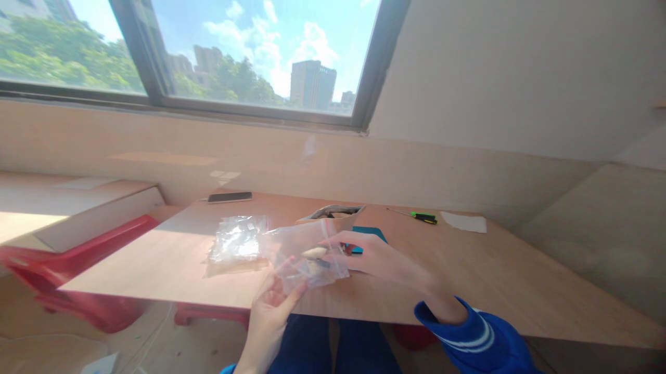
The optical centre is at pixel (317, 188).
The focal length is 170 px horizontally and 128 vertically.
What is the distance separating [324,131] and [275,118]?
0.599 ft

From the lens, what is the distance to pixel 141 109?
59.5 cm

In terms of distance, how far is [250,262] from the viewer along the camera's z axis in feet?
1.291

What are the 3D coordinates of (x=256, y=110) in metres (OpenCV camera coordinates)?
(-0.208, -0.354, 0.566)

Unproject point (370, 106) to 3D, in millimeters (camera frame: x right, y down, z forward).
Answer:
(175, -358, 549)

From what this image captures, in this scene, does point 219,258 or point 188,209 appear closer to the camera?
point 219,258

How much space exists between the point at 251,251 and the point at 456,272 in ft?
1.750

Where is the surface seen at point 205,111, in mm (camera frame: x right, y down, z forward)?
(-392, -356, 581)

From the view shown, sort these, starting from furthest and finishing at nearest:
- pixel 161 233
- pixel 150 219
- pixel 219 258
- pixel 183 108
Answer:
pixel 150 219
pixel 183 108
pixel 161 233
pixel 219 258

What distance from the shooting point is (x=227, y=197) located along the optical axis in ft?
2.233

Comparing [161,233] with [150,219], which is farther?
[150,219]

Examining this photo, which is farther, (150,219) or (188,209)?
(150,219)

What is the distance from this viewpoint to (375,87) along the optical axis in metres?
0.513

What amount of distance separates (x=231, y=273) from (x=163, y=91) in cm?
79.0

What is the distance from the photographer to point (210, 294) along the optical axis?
1.080 ft

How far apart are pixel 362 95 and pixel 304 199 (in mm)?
547

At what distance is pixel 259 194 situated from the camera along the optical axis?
0.731 m

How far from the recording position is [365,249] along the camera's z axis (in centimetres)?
22.6

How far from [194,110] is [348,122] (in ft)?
1.782

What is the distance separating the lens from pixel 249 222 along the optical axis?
19.41 inches

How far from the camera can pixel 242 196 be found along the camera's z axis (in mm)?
701

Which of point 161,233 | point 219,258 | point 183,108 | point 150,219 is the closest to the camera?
point 219,258

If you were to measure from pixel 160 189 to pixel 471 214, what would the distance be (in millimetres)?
1408
